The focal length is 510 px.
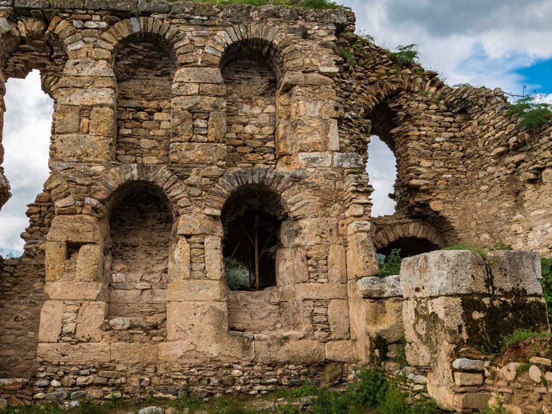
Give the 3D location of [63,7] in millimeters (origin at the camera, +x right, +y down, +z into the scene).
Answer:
(-4174, -3940, 9544)

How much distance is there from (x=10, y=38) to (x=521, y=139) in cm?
1011

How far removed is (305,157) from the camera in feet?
31.7

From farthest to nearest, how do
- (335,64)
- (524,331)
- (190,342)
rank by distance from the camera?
(335,64)
(190,342)
(524,331)

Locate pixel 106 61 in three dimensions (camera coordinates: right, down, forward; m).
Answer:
(-3.27, -2.80, 9.45)

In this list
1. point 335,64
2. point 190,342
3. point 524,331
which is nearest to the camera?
point 524,331

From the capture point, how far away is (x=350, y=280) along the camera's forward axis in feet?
30.1

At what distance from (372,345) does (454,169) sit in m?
5.06

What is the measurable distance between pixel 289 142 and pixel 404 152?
3135 millimetres

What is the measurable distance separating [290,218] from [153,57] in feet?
14.2

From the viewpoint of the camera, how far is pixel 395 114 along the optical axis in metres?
11.8

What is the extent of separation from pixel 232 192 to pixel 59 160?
319cm

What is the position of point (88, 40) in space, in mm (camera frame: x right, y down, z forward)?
(-3642, -3238, 9511)

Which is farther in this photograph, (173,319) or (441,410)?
(173,319)

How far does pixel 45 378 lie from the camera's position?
8.00 meters

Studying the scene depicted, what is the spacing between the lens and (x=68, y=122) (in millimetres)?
9000

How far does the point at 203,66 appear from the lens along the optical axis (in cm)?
983

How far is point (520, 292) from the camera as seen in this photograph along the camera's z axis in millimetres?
6343

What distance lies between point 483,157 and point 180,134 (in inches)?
250

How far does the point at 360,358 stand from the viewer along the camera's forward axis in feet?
28.9

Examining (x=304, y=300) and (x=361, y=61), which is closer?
(x=304, y=300)

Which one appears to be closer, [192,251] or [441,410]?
[441,410]

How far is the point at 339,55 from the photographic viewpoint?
10715 mm
